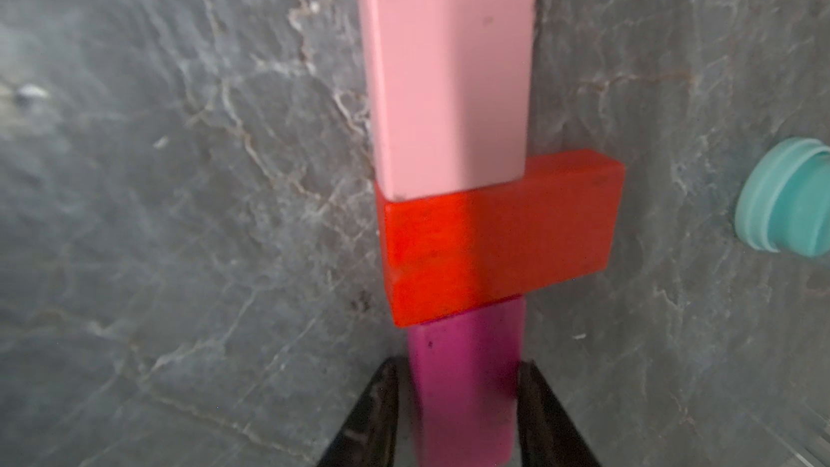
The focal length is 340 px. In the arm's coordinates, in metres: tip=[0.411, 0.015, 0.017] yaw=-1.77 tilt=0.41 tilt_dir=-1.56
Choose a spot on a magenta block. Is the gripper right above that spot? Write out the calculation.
Magenta block: at (467, 404)
Where the gripper would land: (464, 377)
Offset right in the picture ≈ -0.002 m
Offset up in the picture ≈ 0.001 m
Picture right, in the arm's axes = (cos(yaw), sin(yaw)) = (cos(-1.77), sin(-1.77)) = (-0.198, -0.980)
Picture up, in the arm's axes = (-sin(yaw), cos(yaw)) = (0.980, -0.198)
Move = offset right × picture right + offset up × picture up = -0.002 × (-0.198, -0.980) + 0.001 × (0.980, -0.198) = (0.001, 0.002) m
Goal = tip + move = (0.411, 0.015) + (0.001, 0.002) = (0.412, 0.017) m
Distance to move = √(0.001² + 0.002²) = 0.002 m
Lined up (within 0.02 m)? 0.002 < 0.02, so yes
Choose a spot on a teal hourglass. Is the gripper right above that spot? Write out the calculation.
Teal hourglass: at (799, 207)
Where the gripper would land: (464, 377)
Offset right in the picture ≈ 0.123 m
Offset up in the picture ≈ 0.033 m
Picture right, in the arm's axes = (cos(yaw), sin(yaw)) = (cos(-1.77), sin(-1.77)) = (-0.198, -0.980)
Picture up, in the arm's axes = (-sin(yaw), cos(yaw)) = (0.980, -0.198)
Move = offset right × picture right + offset up × picture up = 0.123 × (-0.198, -0.980) + 0.033 × (0.980, -0.198) = (0.008, -0.127) m
Goal = tip + move = (0.411, 0.015) + (0.008, -0.127) = (0.419, -0.112) m
Distance to move = √(0.008² + (-0.127)²) = 0.127 m
Lined up (within 0.02 m)? 0.127 ≥ 0.02, so no
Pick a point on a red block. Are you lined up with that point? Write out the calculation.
Red block: at (498, 244)
Where the gripper would land: (464, 377)
Offset right in the picture ≈ 0.005 m
Offset up in the picture ≈ 0.044 m
Picture right, in the arm's axes = (cos(yaw), sin(yaw)) = (cos(-1.77), sin(-1.77)) = (-0.198, -0.980)
Picture up, in the arm's axes = (-sin(yaw), cos(yaw)) = (0.980, -0.198)
Move = offset right × picture right + offset up × picture up = 0.005 × (-0.198, -0.980) + 0.044 × (0.980, -0.198) = (0.042, -0.014) m
Goal = tip + move = (0.411, 0.015) + (0.042, -0.014) = (0.453, 0.001) m
Distance to move = √(0.042² + (-0.014)²) = 0.044 m
Lined up (within 0.02 m)? 0.044 ≥ 0.02, so no
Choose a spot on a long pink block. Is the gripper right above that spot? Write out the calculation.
Long pink block: at (451, 40)
Where the gripper would land: (464, 377)
Offset right in the picture ≈ -0.005 m
Offset up in the picture ≈ 0.083 m
Picture right, in the arm's axes = (cos(yaw), sin(yaw)) = (cos(-1.77), sin(-1.77)) = (-0.198, -0.980)
Picture up, in the arm's axes = (-sin(yaw), cos(yaw)) = (0.980, -0.198)
Move = offset right × picture right + offset up × picture up = -0.005 × (-0.198, -0.980) + 0.083 × (0.980, -0.198) = (0.082, -0.012) m
Goal = tip + move = (0.411, 0.015) + (0.082, -0.012) = (0.493, 0.003) m
Distance to move = √(0.082² + (-0.012)²) = 0.083 m
Lined up (within 0.02 m)? 0.083 ≥ 0.02, so no
